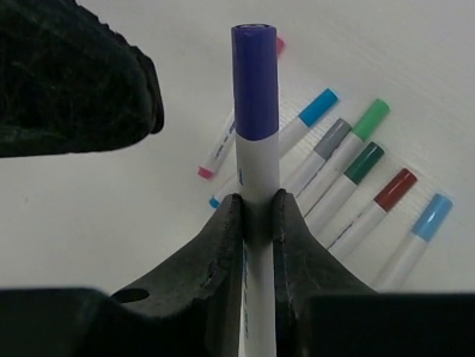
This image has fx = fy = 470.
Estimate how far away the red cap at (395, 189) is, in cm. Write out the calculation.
True span ≈ 2.9 cm
Endpoints: (381, 205), (411, 173)
Span in the image = √((411 − 381)² + (205 − 173)²) = 44 px
Distance from the camera = focal length × true span / span in the image = 470 × 2.9 / 44 = 31.0 cm
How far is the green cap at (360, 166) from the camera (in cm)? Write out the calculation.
True span ≈ 2.9 cm
Endpoints: (350, 178), (379, 146)
Span in the image = √((379 − 350)² + (178 − 146)²) = 43 px
Distance from the camera = focal length × true span / span in the image = 470 × 2.9 / 43 = 31.7 cm
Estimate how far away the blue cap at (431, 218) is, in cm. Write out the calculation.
True span ≈ 3.0 cm
Endpoints: (420, 236), (446, 197)
Span in the image = √((446 − 420)² + (236 − 197)²) = 47 px
Distance from the camera = focal length × true span / span in the image = 470 × 3.0 / 47 = 30.0 cm
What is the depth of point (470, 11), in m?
0.323
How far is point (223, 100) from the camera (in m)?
0.371
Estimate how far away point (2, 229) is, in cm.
41.6
